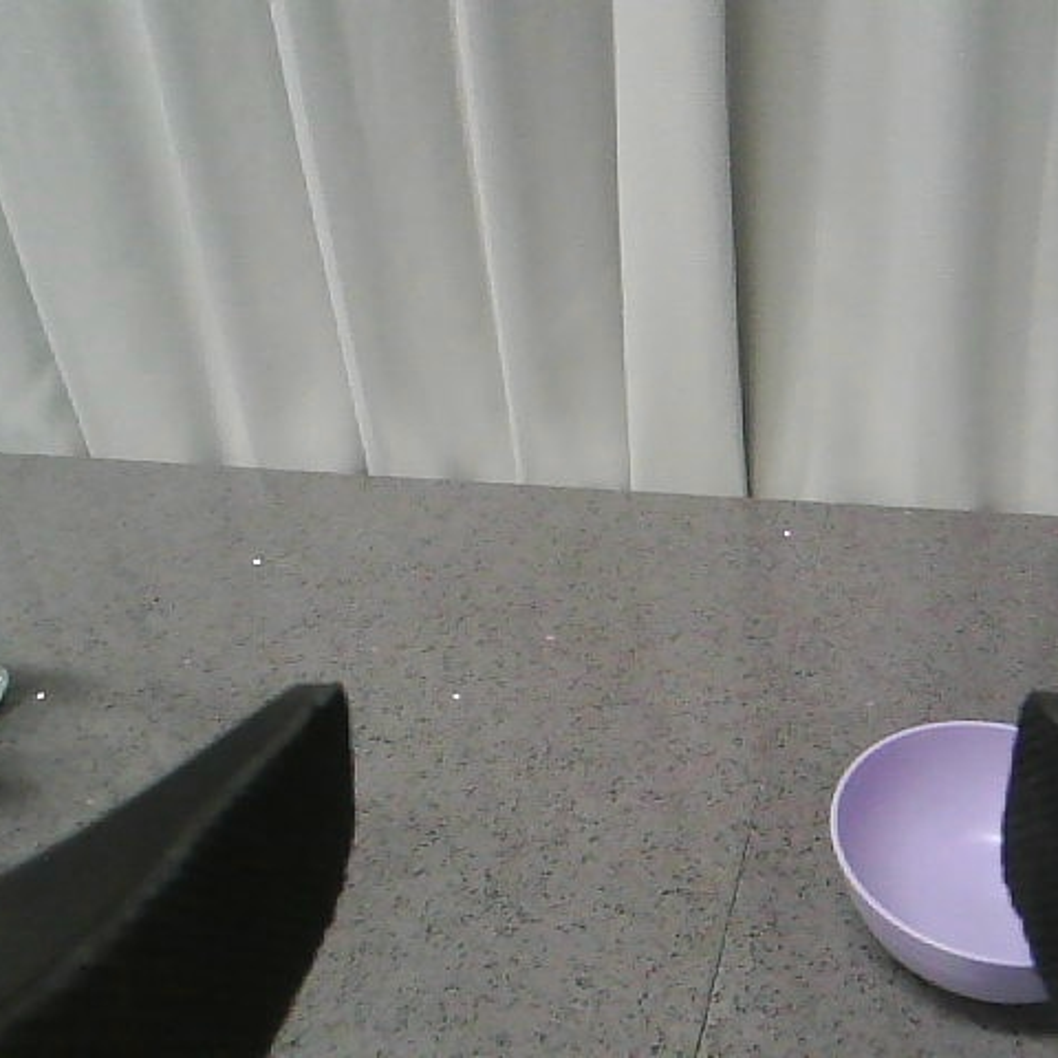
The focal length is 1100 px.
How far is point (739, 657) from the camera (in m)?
0.672
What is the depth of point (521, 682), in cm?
66.4
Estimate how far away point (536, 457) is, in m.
0.882
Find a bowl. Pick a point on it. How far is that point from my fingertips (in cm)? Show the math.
Where the fingertips would meet: at (691, 769), depth ≈ 12.0 cm
Bowl: at (918, 803), depth ≈ 51.1 cm
Forward = object depth − fingertip depth = 51.1 − 12.0 = 39.1 cm
Right of the fingertips ≈ 10.5 cm
Down from the fingertips ≈ 11.3 cm
Straight-line distance = √(forward² + right² + down²) = √(39.1² + 10.5² + 11.3²) = 42.0 cm
